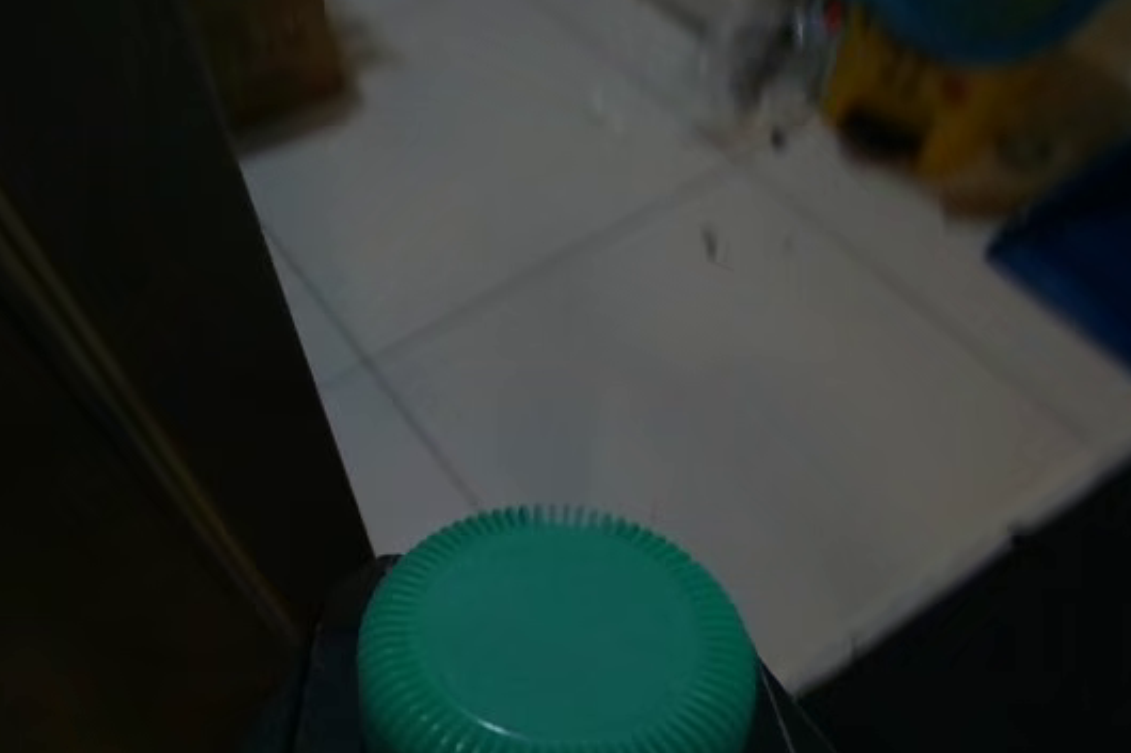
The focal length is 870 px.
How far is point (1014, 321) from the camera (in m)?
1.002
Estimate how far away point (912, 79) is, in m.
1.042
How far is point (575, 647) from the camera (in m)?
0.067
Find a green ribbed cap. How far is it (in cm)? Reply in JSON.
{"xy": [558, 666], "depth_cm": 6.5}
